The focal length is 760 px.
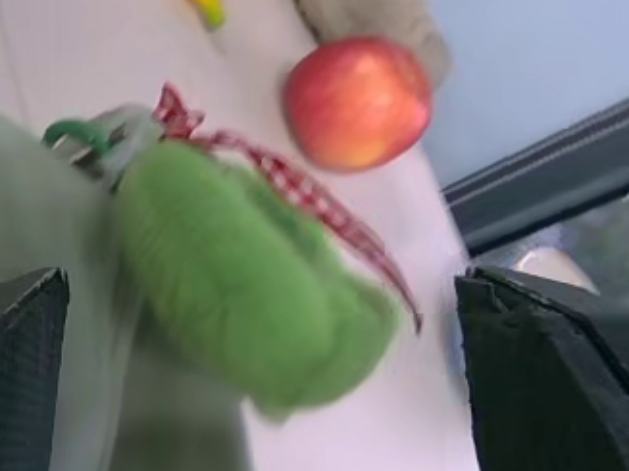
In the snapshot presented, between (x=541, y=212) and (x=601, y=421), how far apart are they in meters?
0.67

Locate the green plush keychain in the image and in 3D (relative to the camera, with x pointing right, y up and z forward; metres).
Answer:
[247,273], at (-0.012, -0.007, 0.130)

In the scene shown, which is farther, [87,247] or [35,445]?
[87,247]

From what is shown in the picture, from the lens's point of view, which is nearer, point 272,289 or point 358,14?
point 272,289

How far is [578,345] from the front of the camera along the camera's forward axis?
8.0 cm

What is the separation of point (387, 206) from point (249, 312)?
0.42 meters

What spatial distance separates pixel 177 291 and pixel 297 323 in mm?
21

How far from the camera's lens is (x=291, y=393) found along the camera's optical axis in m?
0.14

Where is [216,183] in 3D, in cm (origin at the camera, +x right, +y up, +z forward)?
(-1.8, 0.9, 13.6)

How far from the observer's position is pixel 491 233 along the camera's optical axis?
739mm

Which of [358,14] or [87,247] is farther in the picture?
[358,14]

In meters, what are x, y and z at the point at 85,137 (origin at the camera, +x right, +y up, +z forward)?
(-0.045, 0.019, 0.145)

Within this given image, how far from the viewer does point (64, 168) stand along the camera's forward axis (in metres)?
0.14

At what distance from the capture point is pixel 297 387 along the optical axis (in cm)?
13.5

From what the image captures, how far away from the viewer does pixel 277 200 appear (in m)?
0.15

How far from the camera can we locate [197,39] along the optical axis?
0.44 meters

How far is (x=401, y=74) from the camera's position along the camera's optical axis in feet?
1.49
